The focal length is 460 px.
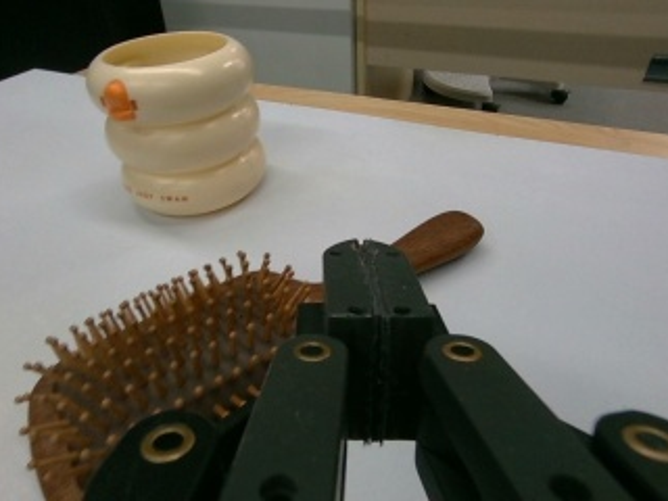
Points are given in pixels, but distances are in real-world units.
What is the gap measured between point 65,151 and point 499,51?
49.01 inches

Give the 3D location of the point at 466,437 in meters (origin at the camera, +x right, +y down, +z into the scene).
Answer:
(0.017, 0.023, 0.057)

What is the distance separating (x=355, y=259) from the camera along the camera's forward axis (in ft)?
0.318

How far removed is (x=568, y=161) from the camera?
0.343 meters

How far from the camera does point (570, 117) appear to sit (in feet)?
5.884

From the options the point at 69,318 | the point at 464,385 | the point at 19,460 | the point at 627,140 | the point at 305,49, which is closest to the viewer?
the point at 464,385

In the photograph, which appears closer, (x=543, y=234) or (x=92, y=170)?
(x=543, y=234)

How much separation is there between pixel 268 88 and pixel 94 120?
0.198 meters

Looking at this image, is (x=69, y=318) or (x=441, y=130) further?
(x=441, y=130)

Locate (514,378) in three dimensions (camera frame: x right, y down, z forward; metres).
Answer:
(0.025, 0.018, 0.064)

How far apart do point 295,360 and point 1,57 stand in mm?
1277

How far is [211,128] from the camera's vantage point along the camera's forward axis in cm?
27.6

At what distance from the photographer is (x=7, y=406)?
0.647 feet

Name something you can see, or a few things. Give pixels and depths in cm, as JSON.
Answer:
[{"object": "cream ringed cup", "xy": [178, 132], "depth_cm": 26.8}, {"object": "handle", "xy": [439, 234], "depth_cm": 25.3}, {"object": "wooden hairbrush", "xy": [184, 376], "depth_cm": 12.2}]

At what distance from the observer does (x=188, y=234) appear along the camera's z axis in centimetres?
29.2

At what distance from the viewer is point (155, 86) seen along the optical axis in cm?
24.6

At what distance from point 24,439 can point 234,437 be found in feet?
0.582

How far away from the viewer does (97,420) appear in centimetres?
10.5
